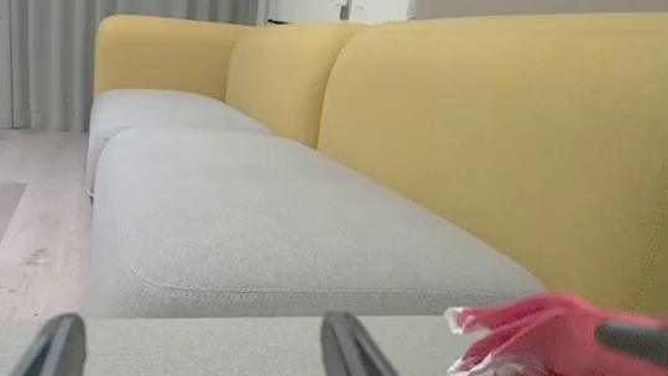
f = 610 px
Compare the depth of the spot at x=376, y=109 and the sofa at x=595, y=147; which is closer to the camera? Don't guess: give can't see it if it isn't shown. -> the sofa at x=595, y=147
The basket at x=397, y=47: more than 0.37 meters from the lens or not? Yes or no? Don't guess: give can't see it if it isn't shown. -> can't see it
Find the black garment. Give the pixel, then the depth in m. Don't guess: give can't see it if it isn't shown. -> can't see it
